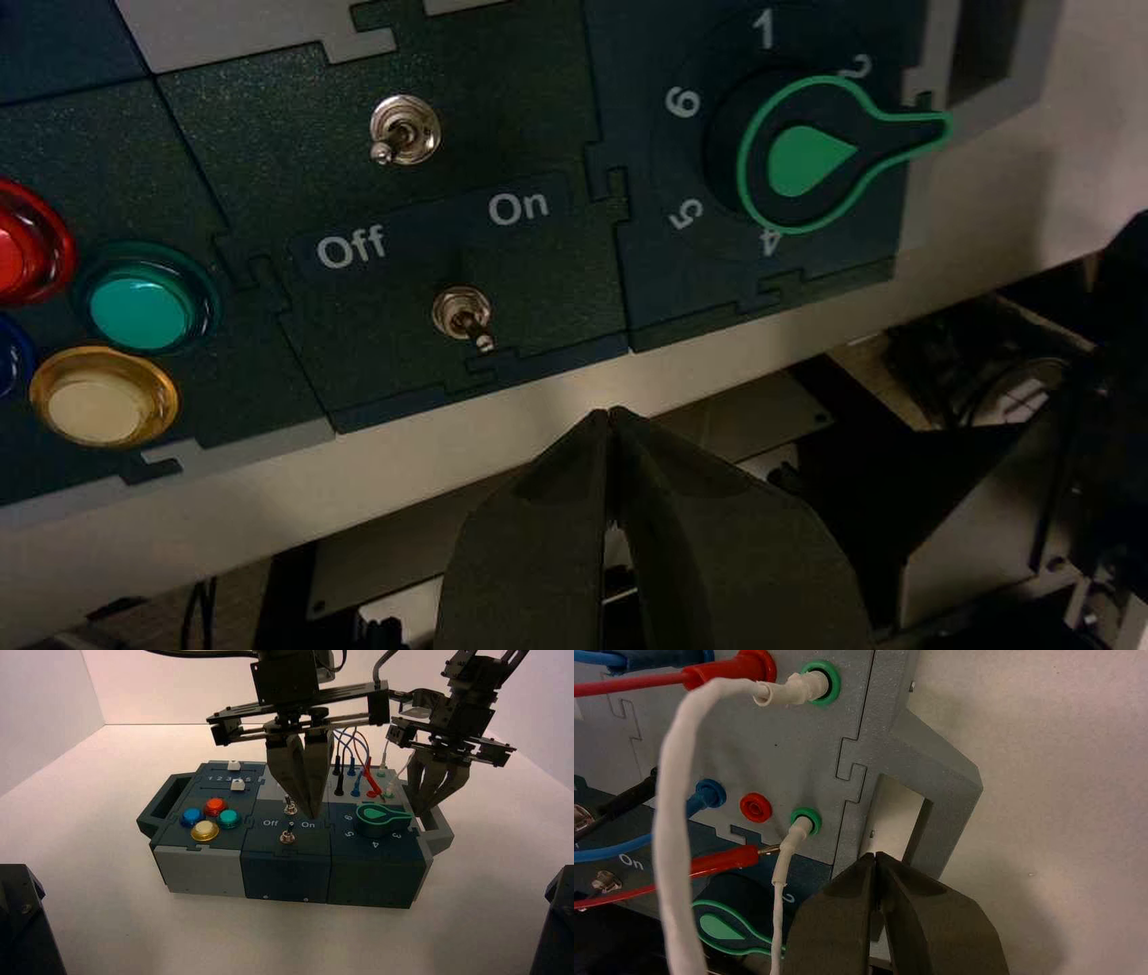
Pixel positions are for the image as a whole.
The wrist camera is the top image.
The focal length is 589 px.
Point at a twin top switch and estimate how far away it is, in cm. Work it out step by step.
Position in the image: (402, 131)
Edge pixels: (370, 130), (442, 130)
Size in pixels = 442 - 370 = 72 px
True size: about 1.8 cm
Distance from the camera = focal length * true size / size in pixels = 589 * 1.8 / 72 = 14.7 cm
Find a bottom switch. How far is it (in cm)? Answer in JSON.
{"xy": [464, 318], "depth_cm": 17.1}
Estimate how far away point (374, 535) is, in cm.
50.7
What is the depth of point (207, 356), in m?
0.164
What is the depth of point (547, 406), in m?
0.307
